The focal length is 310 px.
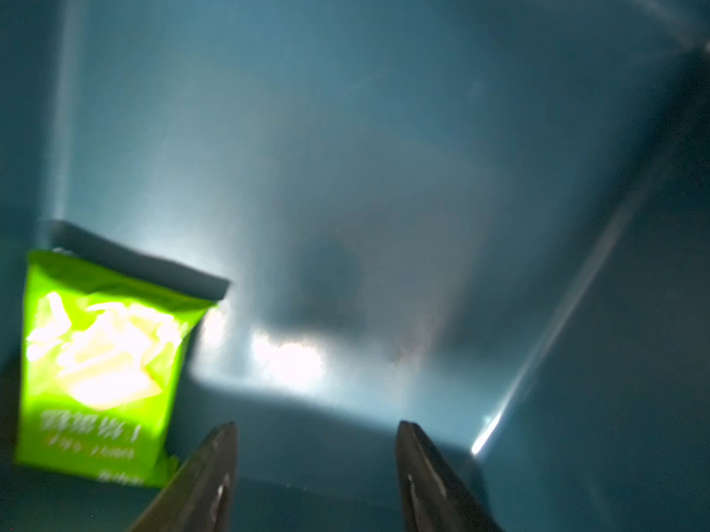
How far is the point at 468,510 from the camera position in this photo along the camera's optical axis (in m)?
0.07

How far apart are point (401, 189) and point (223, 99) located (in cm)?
7.2

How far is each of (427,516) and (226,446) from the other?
5.5cm

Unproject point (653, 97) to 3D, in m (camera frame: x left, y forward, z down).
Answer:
(-0.111, 0.129, -0.059)

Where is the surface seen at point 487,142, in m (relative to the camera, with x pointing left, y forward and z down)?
(-0.050, 0.125, -0.045)

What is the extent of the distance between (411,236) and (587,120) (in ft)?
0.26

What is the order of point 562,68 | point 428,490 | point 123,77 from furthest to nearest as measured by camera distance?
1. point 562,68
2. point 123,77
3. point 428,490

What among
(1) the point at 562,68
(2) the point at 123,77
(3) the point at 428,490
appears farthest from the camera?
(1) the point at 562,68

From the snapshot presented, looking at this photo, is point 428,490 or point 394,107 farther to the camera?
point 394,107

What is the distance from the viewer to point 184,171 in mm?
108

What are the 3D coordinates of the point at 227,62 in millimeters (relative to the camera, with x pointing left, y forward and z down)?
(44, 99, -65)

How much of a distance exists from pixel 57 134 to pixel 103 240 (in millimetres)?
38

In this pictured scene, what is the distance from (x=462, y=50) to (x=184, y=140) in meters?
0.10

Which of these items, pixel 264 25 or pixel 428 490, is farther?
pixel 264 25

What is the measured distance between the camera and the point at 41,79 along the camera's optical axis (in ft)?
0.29

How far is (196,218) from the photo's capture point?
0.11m

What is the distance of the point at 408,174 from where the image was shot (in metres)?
0.12

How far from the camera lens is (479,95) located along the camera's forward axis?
0.393ft

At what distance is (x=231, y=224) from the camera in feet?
0.38

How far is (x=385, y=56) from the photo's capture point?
0.355 feet

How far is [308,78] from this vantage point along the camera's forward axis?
0.10 m
